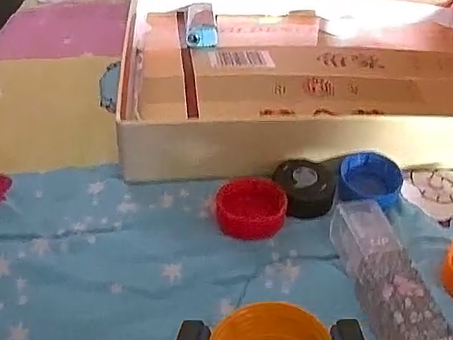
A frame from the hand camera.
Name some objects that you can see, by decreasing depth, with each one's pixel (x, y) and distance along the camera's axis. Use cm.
1. blue bottle cap: [363, 176], 24.1 cm
2. black bottle cap: [309, 186], 22.4 cm
3. red bottle cap: [250, 208], 21.8 cm

